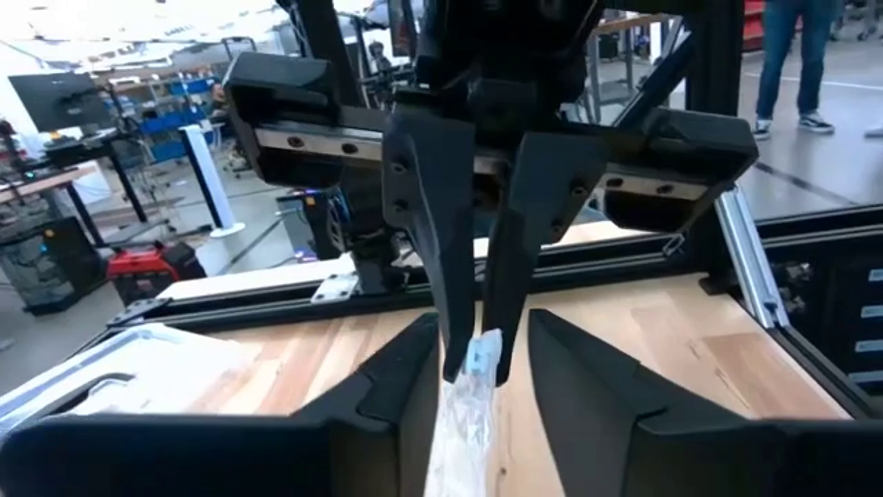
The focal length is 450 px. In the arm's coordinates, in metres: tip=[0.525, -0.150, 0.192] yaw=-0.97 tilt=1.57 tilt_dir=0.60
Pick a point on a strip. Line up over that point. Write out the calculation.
Strip: pixel (462, 413)
Spot straight below the gripper: below the image
Offset right in the image ≈ -0.011 m
Offset up in the image ≈ 0.007 m
Image right, in the arm's axes = (cos(yaw), sin(yaw)) = (cos(-0.97), sin(-0.97)) = (0.565, -0.825)
Image up, in the arm's axes = (-sin(yaw), cos(yaw)) = (0.825, 0.565)
Move = offset right × image right + offset up × image up = -0.011 × (0.565, -0.825) + 0.007 × (0.825, 0.565) = (0.000, 0.013) m
Goal = tip + move = (0.525, -0.150) + (0.000, 0.013) = (0.525, -0.137) m
Length of the move = √(0.000² + 0.013²) = 0.013 m
Lined up already (within 0.02 m)? 0.013 < 0.02, so yes
